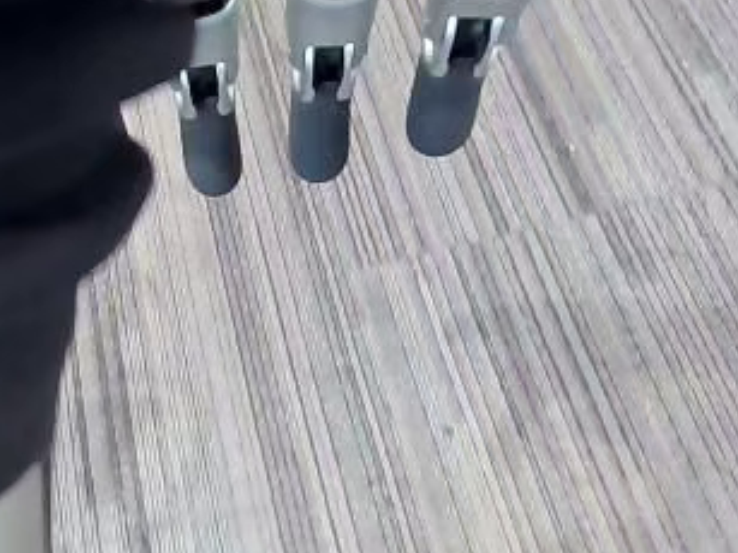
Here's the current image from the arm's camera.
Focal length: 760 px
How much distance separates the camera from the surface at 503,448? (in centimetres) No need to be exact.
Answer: 50 cm
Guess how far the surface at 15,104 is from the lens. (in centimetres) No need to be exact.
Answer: 6 cm
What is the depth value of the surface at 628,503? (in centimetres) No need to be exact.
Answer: 50 cm
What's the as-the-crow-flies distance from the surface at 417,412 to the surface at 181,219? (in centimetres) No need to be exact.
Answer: 21 cm
